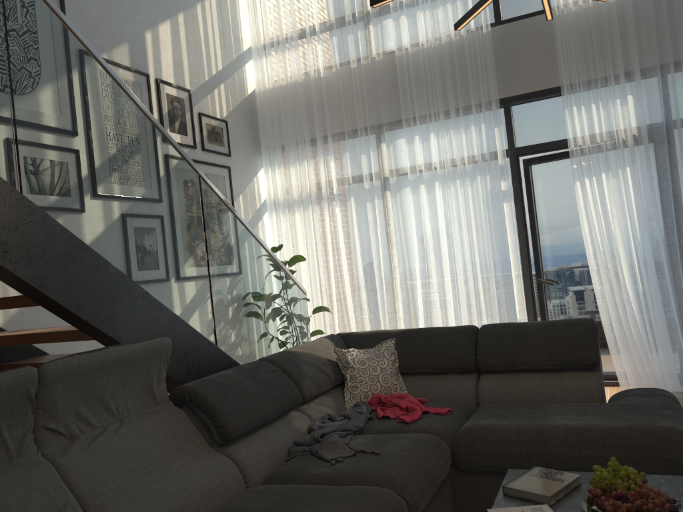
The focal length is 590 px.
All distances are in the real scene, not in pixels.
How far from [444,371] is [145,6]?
3555 millimetres

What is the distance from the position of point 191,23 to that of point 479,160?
2738 millimetres

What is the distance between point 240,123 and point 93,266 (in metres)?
3.57

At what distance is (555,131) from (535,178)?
0.45 meters

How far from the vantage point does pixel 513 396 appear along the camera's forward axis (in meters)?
3.20

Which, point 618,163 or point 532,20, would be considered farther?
point 532,20

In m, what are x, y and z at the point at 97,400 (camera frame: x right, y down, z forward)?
(-0.88, 0.52, 2.14)

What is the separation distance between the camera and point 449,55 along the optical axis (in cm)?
508

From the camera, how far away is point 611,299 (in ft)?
14.3

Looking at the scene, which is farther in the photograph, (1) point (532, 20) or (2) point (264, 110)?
(2) point (264, 110)

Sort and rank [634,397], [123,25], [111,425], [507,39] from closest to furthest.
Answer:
[111,425] → [634,397] → [123,25] → [507,39]

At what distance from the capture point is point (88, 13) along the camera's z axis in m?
4.05

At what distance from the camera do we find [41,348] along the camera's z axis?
3444mm

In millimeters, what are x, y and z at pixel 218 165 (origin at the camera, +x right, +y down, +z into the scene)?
(-1085, -803, 5215)

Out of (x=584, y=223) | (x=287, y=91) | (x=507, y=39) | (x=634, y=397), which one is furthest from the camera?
(x=287, y=91)

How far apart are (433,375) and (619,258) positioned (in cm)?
203

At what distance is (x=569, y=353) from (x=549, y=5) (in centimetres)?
183

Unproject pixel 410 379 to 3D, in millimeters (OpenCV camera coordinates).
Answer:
(410, 731, 3514)

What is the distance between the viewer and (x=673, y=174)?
4.47m

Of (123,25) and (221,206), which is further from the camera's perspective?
(123,25)

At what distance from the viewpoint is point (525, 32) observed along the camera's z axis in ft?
16.2

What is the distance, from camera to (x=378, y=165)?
17.5 feet

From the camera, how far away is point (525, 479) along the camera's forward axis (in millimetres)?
2098
